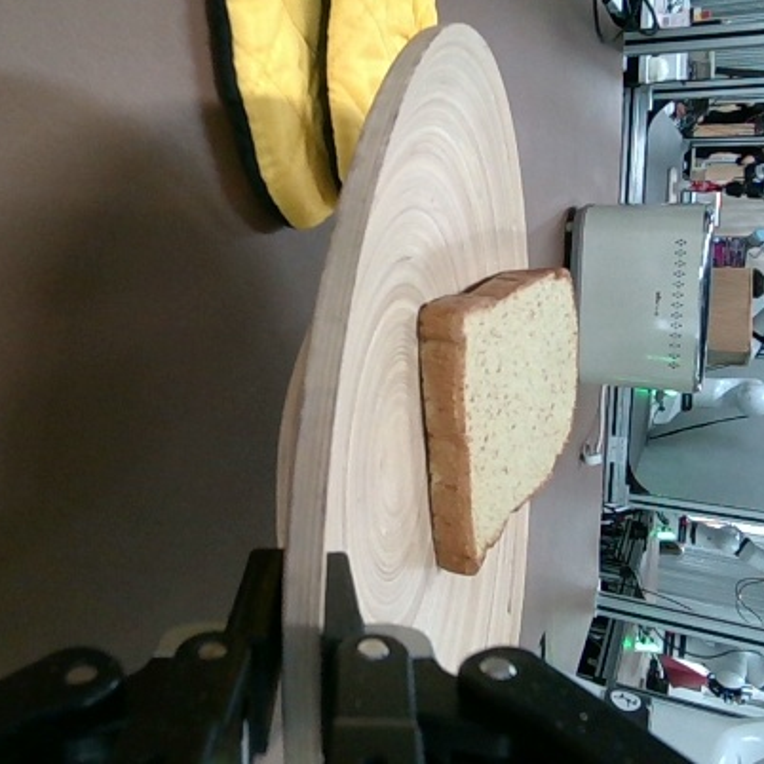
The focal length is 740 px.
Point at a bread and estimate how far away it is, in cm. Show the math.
Location: (500, 341)
Edge pixels: (495, 276), (507, 517)
Span in pixels = √((507 − 495)² + (517 − 276)²) = 241 px
Physical span ≈ 9.1 cm
Depth = focal length × physical span / span in pixels = 740 × 9.1 / 241 = 27.9 cm
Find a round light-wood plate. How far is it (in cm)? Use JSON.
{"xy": [428, 227], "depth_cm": 23.0}
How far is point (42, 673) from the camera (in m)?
0.11
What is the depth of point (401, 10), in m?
0.36
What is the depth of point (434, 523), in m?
0.26
